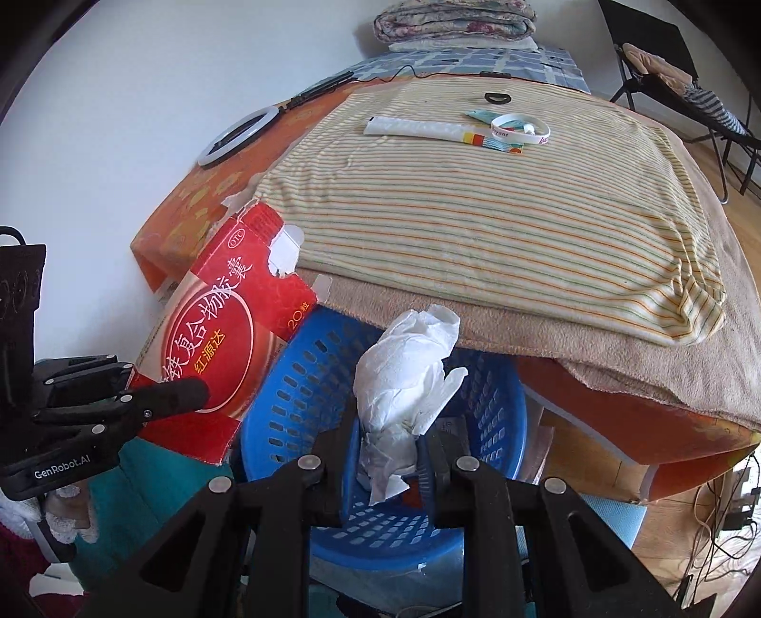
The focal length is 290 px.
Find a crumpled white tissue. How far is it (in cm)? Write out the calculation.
Position in the image: (404, 375)
Edges: (354, 378), (435, 421)
Span in the image = sqrt((435 - 354)**2 + (421 - 378)**2) = 92 px
Real span ~ 3.6 cm
Distance = focal length * real span / span in the image = 290 * 3.6 / 92 = 11.3 cm
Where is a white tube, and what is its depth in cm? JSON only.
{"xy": [418, 128], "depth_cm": 28.3}
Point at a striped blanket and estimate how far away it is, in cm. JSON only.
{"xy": [475, 204], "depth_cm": 21.8}
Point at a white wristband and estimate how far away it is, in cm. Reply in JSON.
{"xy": [521, 129], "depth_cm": 23.7}
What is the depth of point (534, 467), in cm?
36.4
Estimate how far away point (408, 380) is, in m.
0.11
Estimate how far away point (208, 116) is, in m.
0.58
